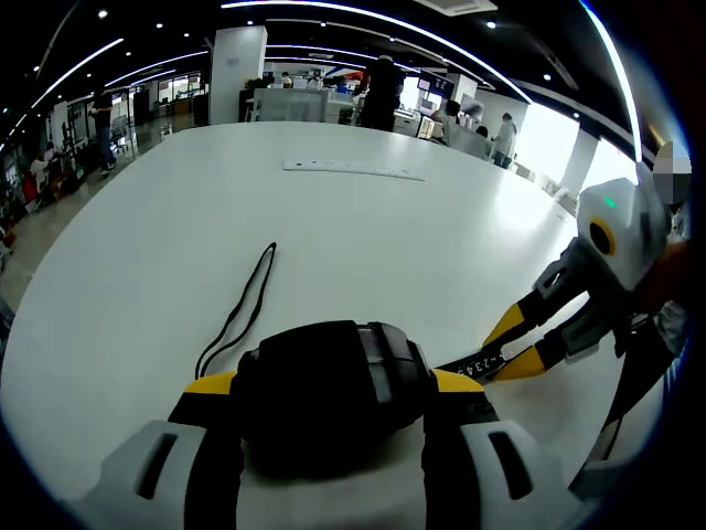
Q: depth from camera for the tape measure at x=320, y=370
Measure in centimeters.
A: 6.6
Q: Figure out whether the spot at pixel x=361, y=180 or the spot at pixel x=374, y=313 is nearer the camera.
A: spot at pixel x=374, y=313
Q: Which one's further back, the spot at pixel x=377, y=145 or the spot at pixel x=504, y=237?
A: spot at pixel x=377, y=145
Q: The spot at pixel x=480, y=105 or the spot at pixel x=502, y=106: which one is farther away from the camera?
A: spot at pixel x=502, y=106
